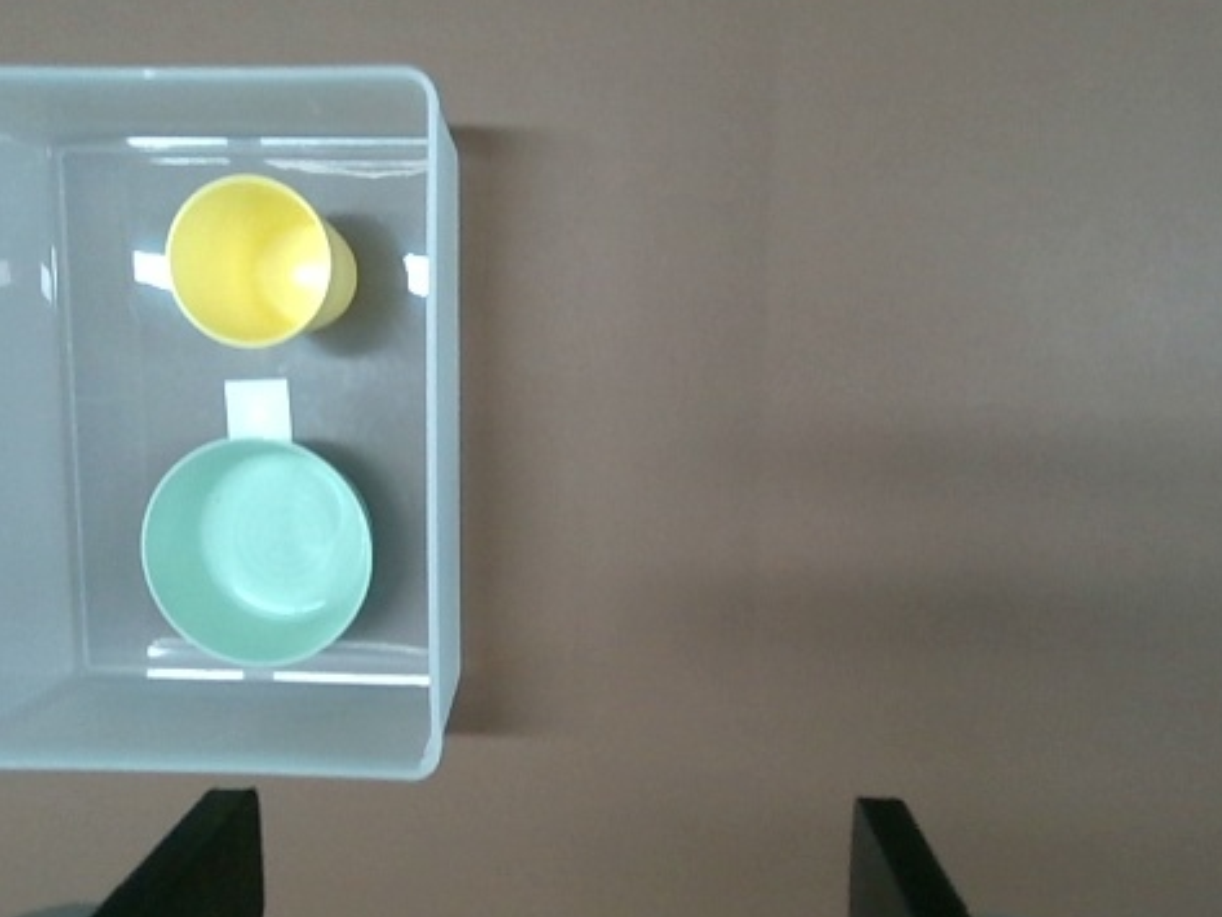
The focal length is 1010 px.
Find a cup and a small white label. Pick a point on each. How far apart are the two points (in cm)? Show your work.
Cup: at (262, 269), depth ≈ 53.4 cm
Small white label: at (257, 404), depth ≈ 55.1 cm
Gap across the image ≈ 7.1 cm
Depth gap = 55.1 − 53.4 = 1.7 cm
Straight-line distance = √(gap across the image² + depth gap²) = √(7.1² + 1.7²) = 7.3 cm
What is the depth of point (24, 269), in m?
0.53
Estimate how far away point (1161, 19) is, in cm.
51.6
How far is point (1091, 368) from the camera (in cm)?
53.7
